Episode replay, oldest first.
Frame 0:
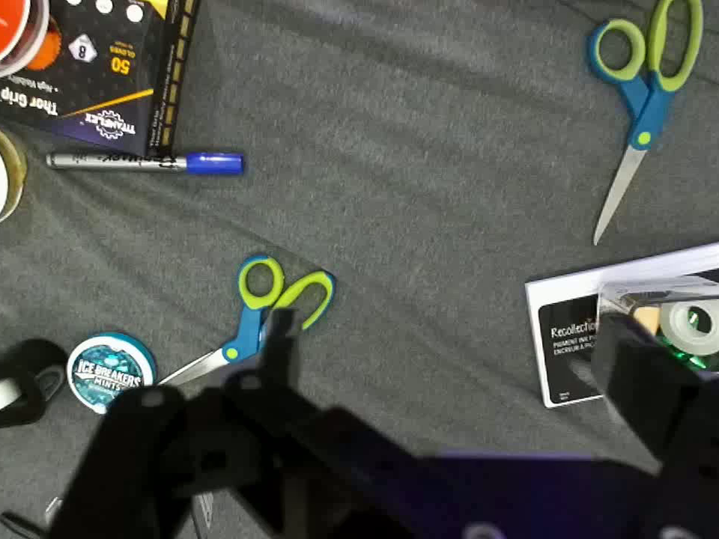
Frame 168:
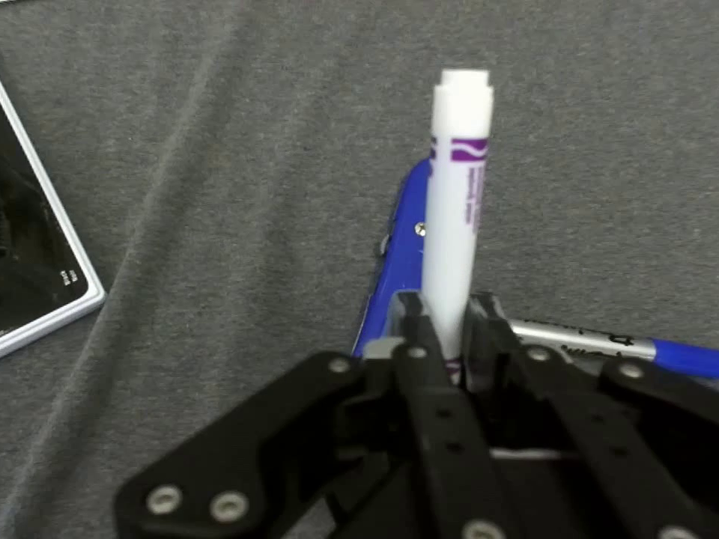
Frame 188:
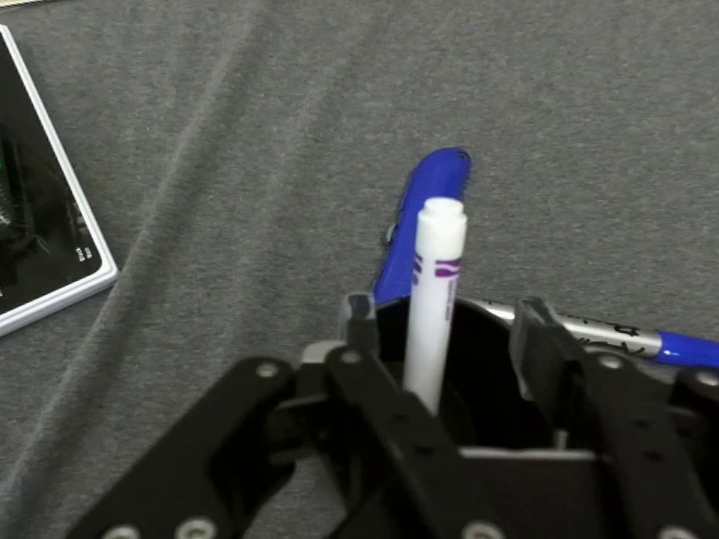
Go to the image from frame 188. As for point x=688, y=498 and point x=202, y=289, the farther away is point x=202, y=289.
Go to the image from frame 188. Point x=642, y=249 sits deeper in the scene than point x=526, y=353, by 17.2cm.
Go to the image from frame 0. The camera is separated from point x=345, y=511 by 8.8cm.
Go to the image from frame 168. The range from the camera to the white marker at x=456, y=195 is 15.3cm.
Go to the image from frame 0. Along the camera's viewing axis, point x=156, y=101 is 42.6cm out.
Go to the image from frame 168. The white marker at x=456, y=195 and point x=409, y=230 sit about 14.8cm from each other.
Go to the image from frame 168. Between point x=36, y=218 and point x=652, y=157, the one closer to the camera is point x=36, y=218.
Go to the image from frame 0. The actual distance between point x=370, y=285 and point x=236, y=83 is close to 20.8cm.
